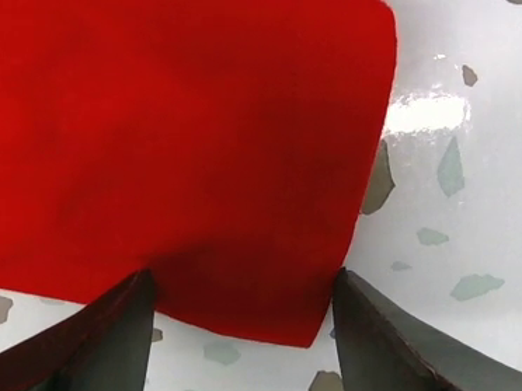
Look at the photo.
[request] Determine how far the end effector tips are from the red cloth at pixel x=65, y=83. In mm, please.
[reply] 68 mm.
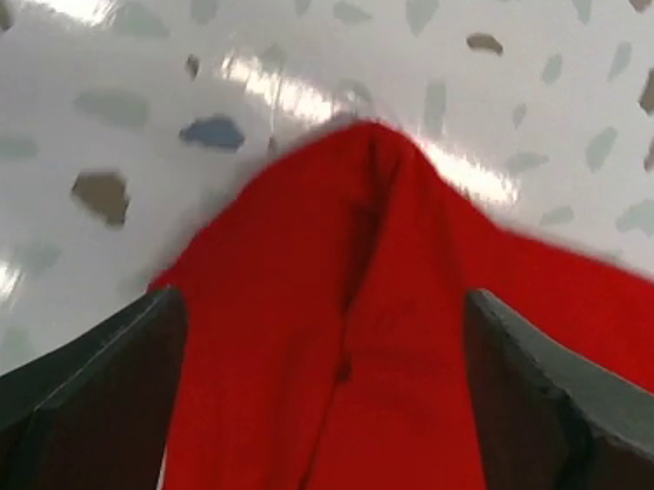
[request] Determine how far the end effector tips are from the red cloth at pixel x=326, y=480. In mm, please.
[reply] 123 mm.
